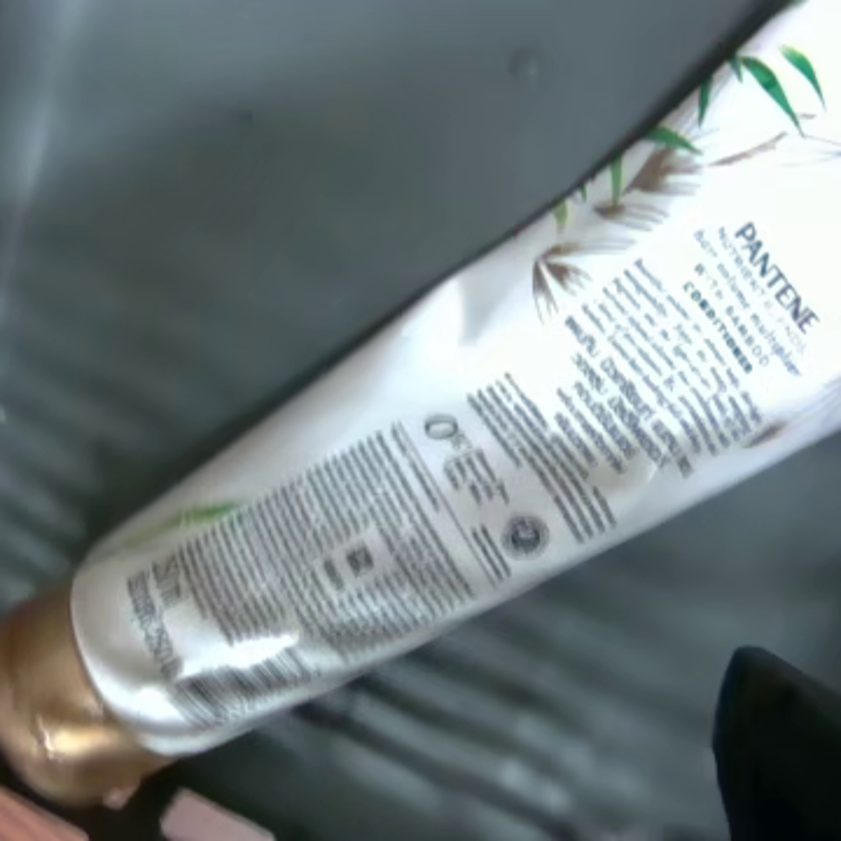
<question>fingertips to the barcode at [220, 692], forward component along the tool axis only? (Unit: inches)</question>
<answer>1.6 inches</answer>
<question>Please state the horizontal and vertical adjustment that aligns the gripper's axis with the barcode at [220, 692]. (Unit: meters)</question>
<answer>Left by 0.021 meters, then down by 0.042 meters</answer>
